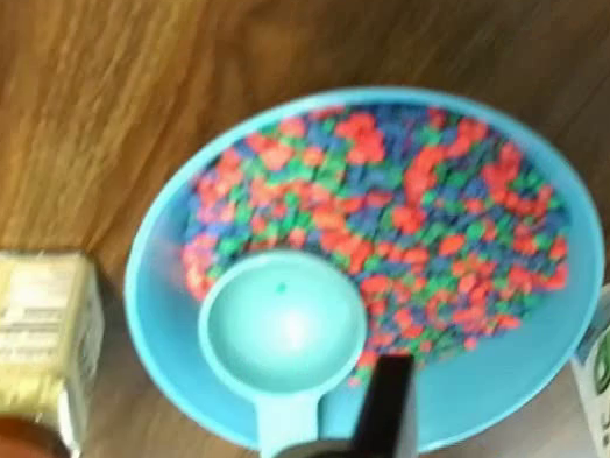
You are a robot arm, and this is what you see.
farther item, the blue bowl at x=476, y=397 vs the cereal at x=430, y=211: blue bowl
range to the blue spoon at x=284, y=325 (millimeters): 339
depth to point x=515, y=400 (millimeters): 353
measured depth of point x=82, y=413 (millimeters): 335
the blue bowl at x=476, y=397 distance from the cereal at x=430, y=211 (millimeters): 99
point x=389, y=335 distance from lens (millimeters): 361
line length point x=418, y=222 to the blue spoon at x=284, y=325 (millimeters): 68
